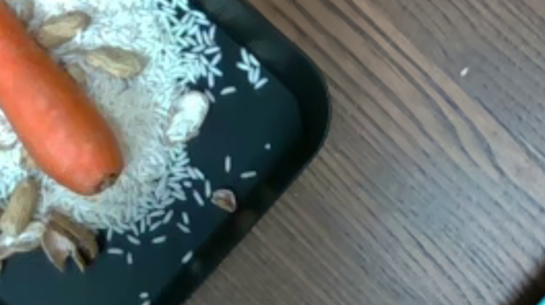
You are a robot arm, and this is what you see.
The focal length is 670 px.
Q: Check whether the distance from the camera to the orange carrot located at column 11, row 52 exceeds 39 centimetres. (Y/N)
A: N.
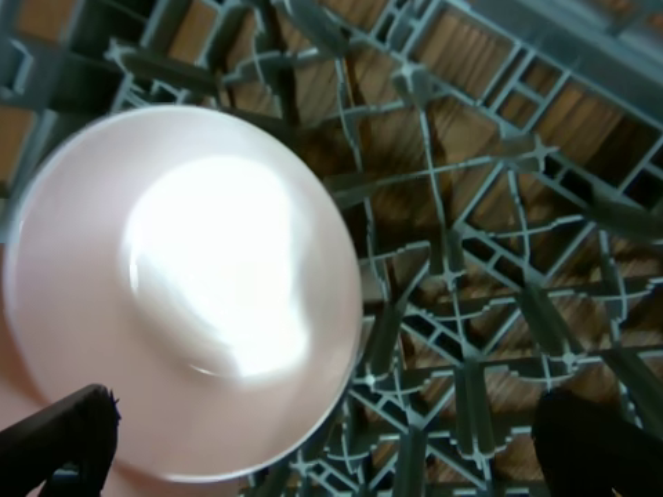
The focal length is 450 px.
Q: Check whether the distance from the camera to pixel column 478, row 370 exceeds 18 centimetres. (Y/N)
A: Y.
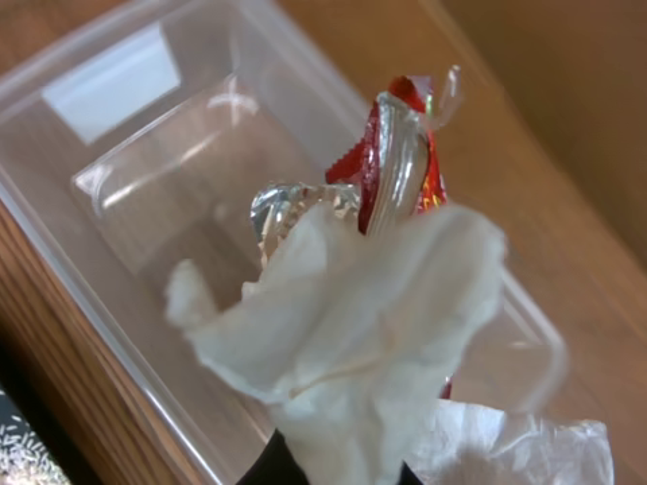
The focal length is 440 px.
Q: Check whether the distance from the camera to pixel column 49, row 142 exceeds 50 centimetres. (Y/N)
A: N.
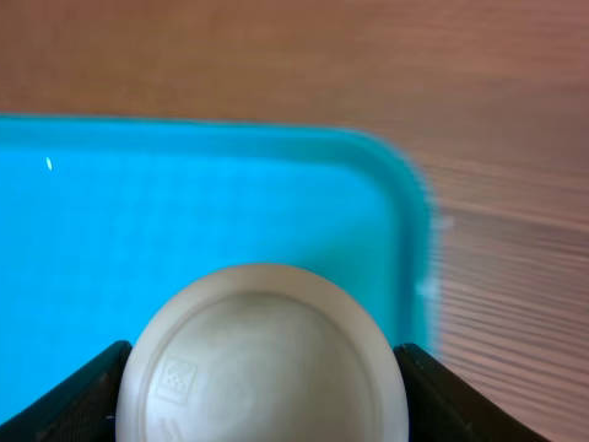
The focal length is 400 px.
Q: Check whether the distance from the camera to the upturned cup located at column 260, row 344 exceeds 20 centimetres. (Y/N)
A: N.
